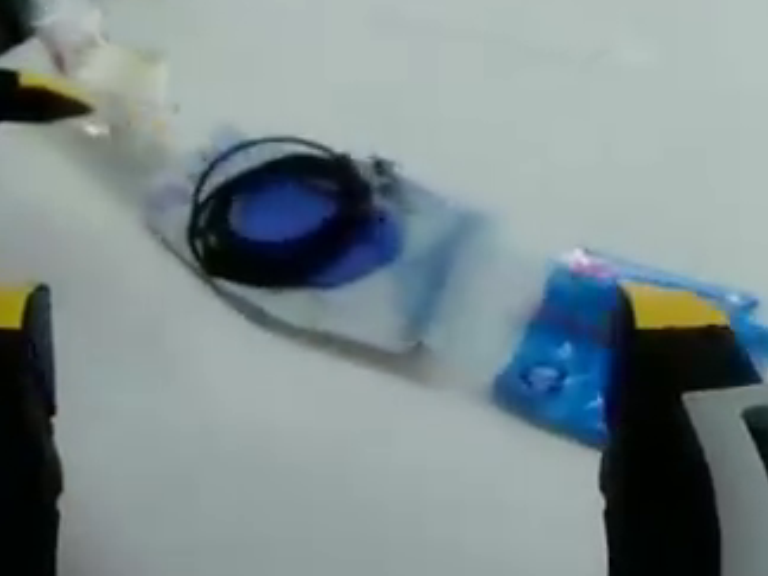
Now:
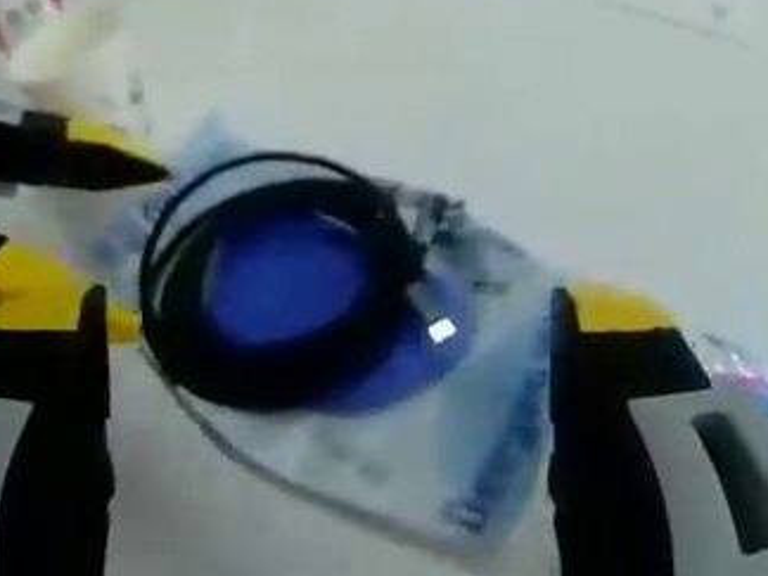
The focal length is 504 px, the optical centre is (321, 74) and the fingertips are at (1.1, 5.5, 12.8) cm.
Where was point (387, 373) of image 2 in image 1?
[349, 261]
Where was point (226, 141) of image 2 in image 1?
[238, 134]
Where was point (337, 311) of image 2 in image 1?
[315, 228]
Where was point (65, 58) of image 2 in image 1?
[121, 80]
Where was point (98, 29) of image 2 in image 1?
[142, 61]
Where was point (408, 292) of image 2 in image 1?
[362, 216]
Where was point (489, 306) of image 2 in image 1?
[414, 223]
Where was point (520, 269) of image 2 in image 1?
[433, 202]
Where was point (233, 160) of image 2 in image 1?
[243, 143]
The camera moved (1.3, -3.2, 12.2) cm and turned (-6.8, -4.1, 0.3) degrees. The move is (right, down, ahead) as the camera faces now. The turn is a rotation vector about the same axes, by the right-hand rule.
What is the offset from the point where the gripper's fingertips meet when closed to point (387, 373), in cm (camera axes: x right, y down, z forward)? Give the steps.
Match in image 1: (349, 261)
Lens distortion: too large to triangulate
Depth ≈ 15.1 cm
Right of the camera ≈ 2.3 cm
Down from the camera ≈ 10.3 cm
From the fingertips = (right, down, depth) − fingertips = (2.3, 10.3, 15.1) − (1.1, 5.5, 12.8) = (1.2, 4.8, 2.3) cm
If I closed now, would that point be between the fingertips? no
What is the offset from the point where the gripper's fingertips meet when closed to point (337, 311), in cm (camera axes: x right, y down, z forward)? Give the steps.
Match in image 1: (315, 228)
Lens distortion: too large to triangulate
Depth ≈ 17.0 cm
Right of the camera ≈ 0.6 cm
Down from the camera ≈ 8.7 cm
From the fingertips = (right, down, depth) − fingertips = (0.6, 8.7, 17.0) − (1.1, 5.5, 12.8) = (-0.5, 3.2, 4.2) cm
If I closed now, would that point be between the fingertips? no
